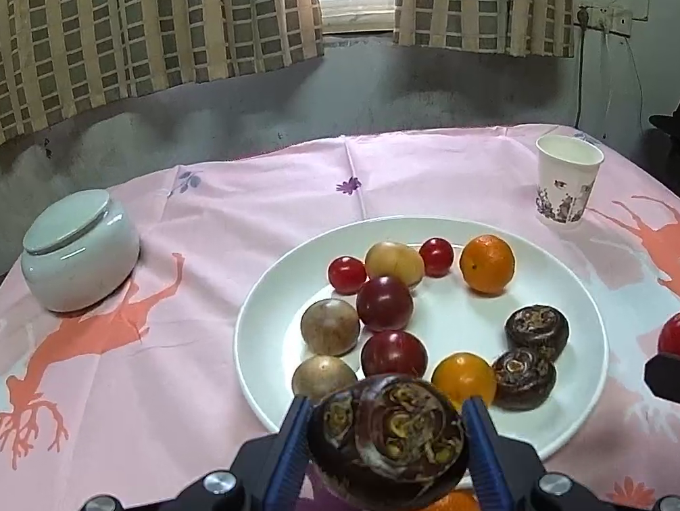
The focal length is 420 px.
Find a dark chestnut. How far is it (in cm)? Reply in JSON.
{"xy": [387, 438], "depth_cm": 9.8}
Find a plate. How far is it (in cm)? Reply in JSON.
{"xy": [451, 319], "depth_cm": 31.4}
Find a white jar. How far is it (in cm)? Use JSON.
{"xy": [83, 242], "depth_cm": 30.9}
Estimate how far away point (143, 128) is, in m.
0.84
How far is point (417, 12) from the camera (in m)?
0.74
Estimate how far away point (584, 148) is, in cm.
38.7
